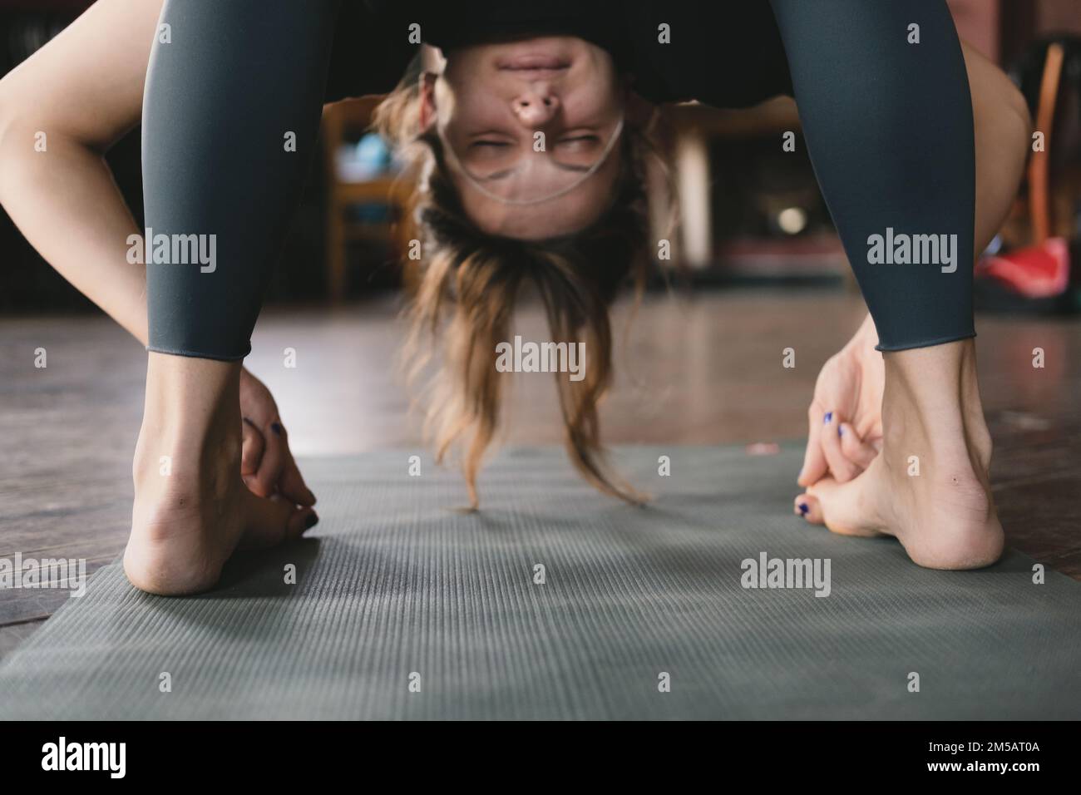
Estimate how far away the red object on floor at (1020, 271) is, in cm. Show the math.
Edges: (981, 272), (1068, 245)
Actual span ≈ 29.8 cm
Apparent span = sqrt((1068 - 981)^2 + (272 - 245)^2) = 91 px
Focal length ≈ 1070 px
Distance from the camera = focal length * actual span / apparent span = 1070 * 29.8 / 91 = 350.4 cm
